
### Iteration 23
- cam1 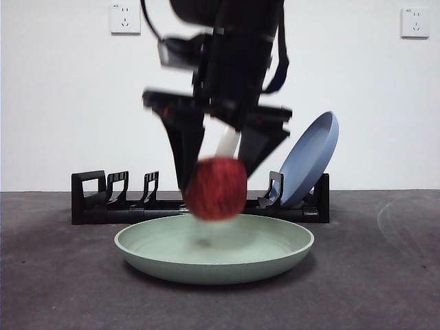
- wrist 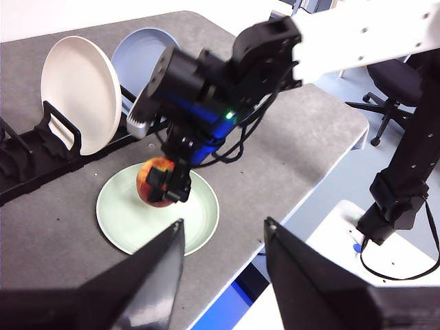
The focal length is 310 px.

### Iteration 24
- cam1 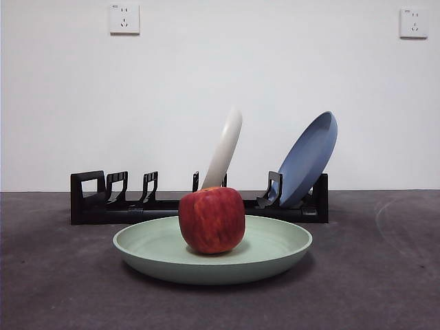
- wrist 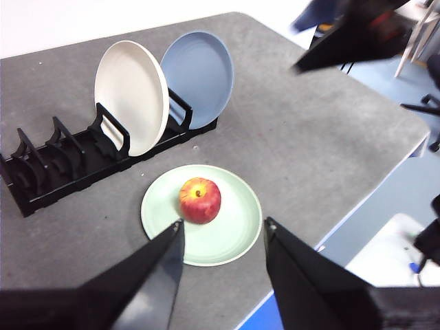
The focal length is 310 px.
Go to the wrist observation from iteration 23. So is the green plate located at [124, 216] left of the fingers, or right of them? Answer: Relative to the gripper, the green plate located at [124, 216] is on the left.
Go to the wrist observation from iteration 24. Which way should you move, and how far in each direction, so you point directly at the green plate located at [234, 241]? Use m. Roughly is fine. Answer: The lateral and vertical move bringing the gripper in line with the green plate located at [234, 241] is 0.02 m right and 0.23 m down.
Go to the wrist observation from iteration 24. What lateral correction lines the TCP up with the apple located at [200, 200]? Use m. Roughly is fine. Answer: In the left-right direction, the apple located at [200, 200] is displaced from the claw by 0.04 m left.
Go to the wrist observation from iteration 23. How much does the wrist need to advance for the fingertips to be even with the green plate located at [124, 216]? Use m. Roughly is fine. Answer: The approach depth from the fingertips to the green plate located at [124, 216] is about 0.35 m.
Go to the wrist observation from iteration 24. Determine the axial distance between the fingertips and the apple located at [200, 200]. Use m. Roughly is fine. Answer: The remaining forward travel before the fingers are even with the apple located at [200, 200] is 0.33 m.
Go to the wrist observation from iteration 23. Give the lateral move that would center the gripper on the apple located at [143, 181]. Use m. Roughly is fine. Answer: With respect to the gripper tips, the lateral displacement of the apple located at [143, 181] is 0.12 m left.
